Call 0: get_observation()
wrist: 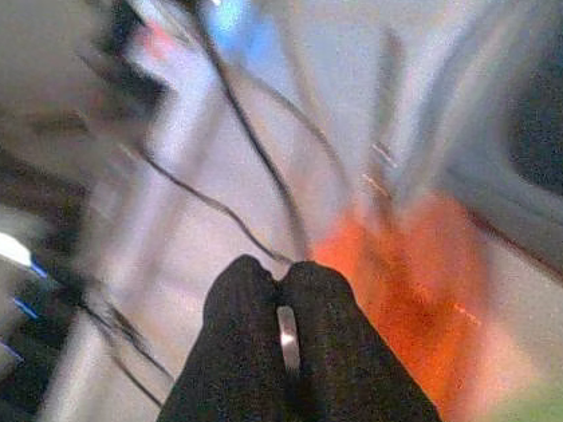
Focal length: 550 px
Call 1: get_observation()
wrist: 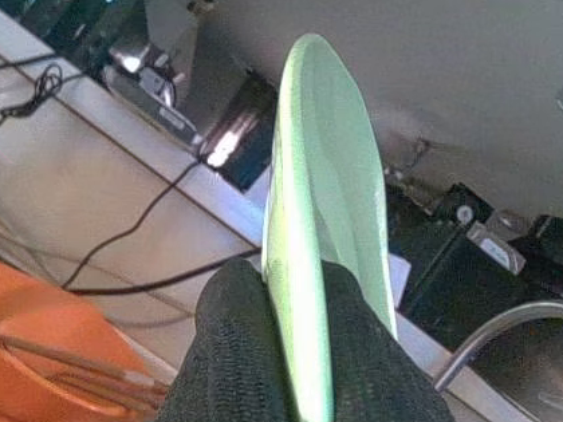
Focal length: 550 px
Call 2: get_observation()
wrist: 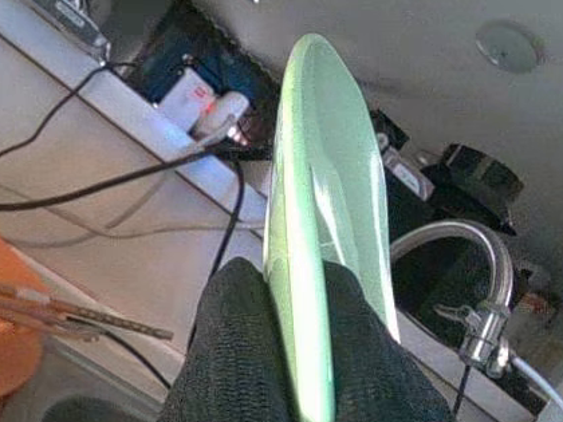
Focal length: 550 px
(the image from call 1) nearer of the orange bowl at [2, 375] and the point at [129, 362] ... the orange bowl at [2, 375]
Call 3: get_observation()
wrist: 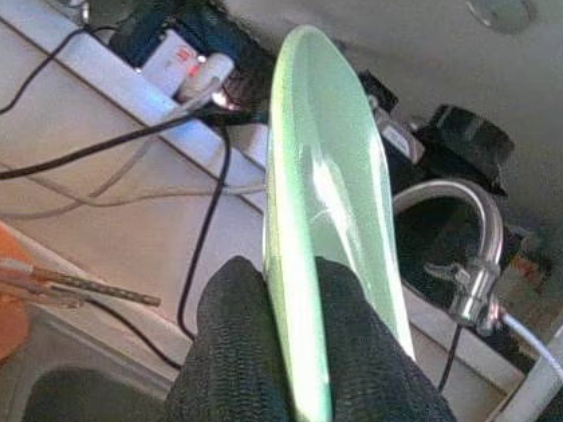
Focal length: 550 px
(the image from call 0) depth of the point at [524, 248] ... 275 mm
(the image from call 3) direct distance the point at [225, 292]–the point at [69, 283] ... 314 mm
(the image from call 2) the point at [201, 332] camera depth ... 72 mm
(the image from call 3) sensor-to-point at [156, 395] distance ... 495 mm
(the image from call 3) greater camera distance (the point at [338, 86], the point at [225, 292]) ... the point at [338, 86]
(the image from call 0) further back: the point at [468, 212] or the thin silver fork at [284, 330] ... the point at [468, 212]
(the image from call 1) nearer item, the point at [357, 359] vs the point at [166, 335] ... the point at [357, 359]
